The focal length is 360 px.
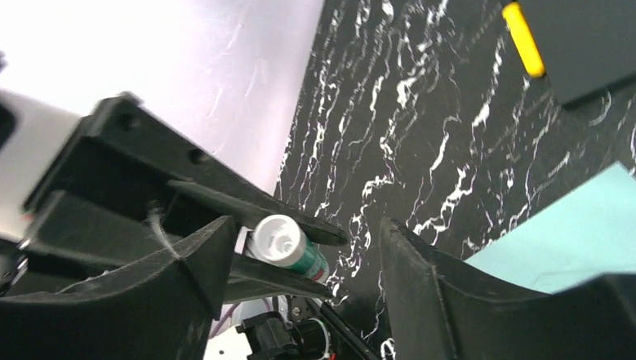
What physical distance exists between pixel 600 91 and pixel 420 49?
0.23 meters

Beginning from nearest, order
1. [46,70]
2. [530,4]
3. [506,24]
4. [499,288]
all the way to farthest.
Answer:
[499,288]
[530,4]
[506,24]
[46,70]

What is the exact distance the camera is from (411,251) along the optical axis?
10.0 cm

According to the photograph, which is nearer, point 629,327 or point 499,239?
point 629,327

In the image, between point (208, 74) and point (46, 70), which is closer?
point (46, 70)

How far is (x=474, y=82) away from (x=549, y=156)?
4.84 inches

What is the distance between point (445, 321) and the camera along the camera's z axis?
71mm

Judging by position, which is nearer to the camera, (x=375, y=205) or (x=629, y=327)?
(x=629, y=327)

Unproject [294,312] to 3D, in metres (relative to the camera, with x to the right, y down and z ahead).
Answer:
(-0.042, 0.236, 0.628)

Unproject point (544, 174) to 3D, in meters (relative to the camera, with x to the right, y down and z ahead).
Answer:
(0.225, -0.006, 0.344)

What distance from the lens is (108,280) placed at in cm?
8.2

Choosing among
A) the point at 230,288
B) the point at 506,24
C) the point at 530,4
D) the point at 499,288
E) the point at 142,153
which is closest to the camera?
the point at 499,288

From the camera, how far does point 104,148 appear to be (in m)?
0.15

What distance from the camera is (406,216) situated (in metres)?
0.47

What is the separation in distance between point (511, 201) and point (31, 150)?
1.286 feet

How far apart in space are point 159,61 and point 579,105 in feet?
1.91

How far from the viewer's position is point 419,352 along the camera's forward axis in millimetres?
90

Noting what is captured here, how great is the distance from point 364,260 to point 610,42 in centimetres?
37.5

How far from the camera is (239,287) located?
17.9 centimetres

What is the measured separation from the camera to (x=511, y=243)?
362 mm

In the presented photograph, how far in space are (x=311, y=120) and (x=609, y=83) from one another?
45.0cm

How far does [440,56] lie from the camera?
452mm

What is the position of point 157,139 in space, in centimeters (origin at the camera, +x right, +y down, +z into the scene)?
(-7.2, -1.8, 16.0)
